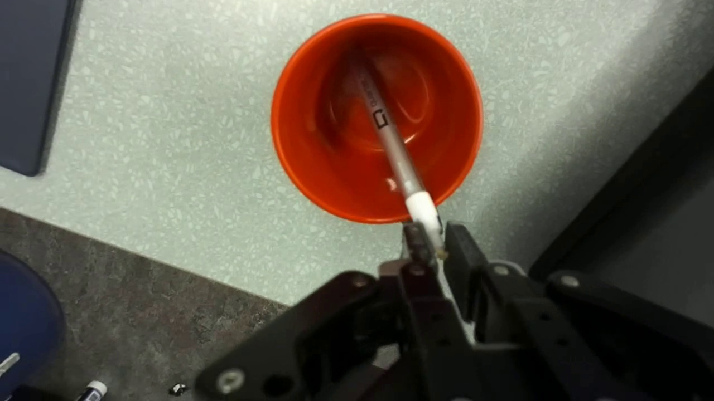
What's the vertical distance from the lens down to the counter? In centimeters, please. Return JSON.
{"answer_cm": 25.5}
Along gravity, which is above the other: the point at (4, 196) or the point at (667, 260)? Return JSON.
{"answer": "point at (667, 260)"}
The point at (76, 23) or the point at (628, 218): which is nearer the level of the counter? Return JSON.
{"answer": "point at (76, 23)"}
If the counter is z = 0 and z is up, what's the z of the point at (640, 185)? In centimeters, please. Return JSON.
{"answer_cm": 3.7}
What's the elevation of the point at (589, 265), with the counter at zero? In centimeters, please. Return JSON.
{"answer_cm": 4.8}
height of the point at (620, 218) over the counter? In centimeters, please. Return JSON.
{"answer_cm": 4.4}
